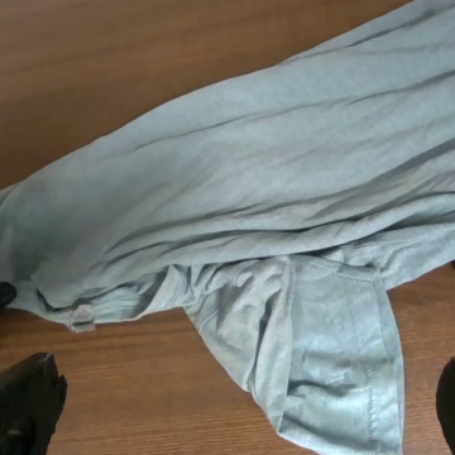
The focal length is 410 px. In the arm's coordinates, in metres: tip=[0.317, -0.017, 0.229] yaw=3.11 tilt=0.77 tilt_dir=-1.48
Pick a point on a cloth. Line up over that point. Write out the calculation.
Cloth: at (355, 162)
Going straight down, the gripper lands at: (286, 370)
Error right in the image ≈ 0.066 m
Error up in the image ≈ 0.173 m
Image right, in the arm's axes = (cos(yaw), sin(yaw)) = (cos(3.11), sin(3.11)) = (-1.000, 0.032)
Image up, in the arm's axes = (-sin(yaw), cos(yaw)) = (-0.032, -1.000)
Move = error right · image right + error up · image up = 0.066 · (-1.000, 0.032) + 0.173 · (-0.032, -1.000) = (-0.072, -0.171) m
Goal = tip + move = (0.317, -0.017) + (-0.072, -0.171) = (0.245, -0.188) m
Length of the move = √((-0.072)² + (-0.171)²) = 0.186 m
Lined up to begin with (within 0.02 m)? 0.186 ≥ 0.02, so no
